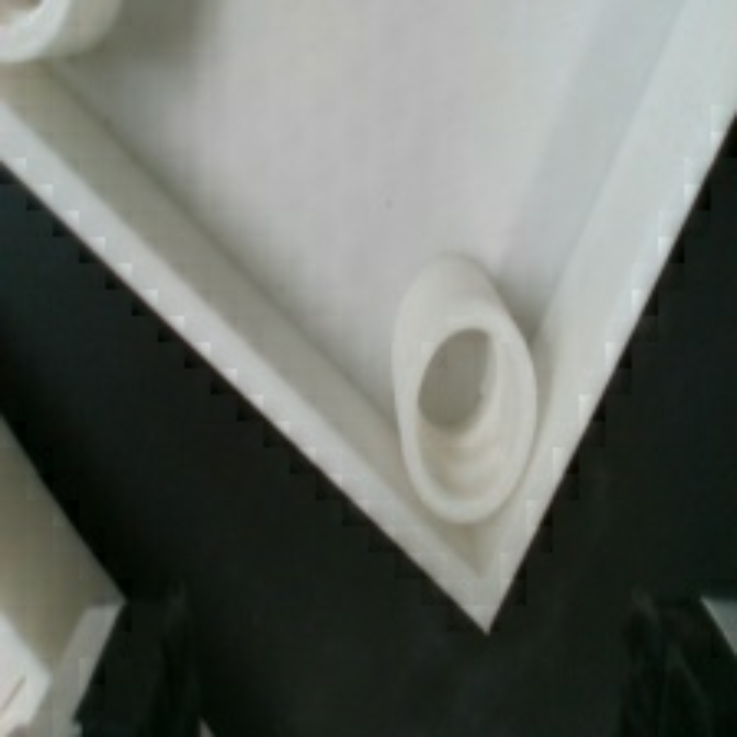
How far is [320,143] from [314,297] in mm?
23

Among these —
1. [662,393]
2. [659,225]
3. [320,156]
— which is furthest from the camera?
[662,393]

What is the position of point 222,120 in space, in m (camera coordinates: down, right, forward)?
(-0.035, -0.038, 0.132)

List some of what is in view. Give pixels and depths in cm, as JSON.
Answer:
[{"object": "panel", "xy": [297, 199], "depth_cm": 13.7}]

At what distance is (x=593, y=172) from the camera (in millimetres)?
139

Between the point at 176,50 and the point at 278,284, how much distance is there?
0.040 m

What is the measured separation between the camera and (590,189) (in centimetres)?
13.9

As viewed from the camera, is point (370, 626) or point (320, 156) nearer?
point (320, 156)

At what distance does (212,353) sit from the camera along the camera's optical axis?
0.117 metres

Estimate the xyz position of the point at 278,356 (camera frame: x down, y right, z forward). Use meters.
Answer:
(-0.001, -0.023, 0.125)

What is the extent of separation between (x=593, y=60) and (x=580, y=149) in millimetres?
13

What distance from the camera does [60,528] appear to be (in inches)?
5.86

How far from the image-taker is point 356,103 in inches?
5.24

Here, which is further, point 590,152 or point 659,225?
point 590,152

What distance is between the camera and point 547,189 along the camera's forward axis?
0.457 feet

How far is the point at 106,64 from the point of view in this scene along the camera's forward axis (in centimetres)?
12.8

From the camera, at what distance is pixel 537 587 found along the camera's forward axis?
168 millimetres

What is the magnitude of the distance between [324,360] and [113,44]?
2.68 inches
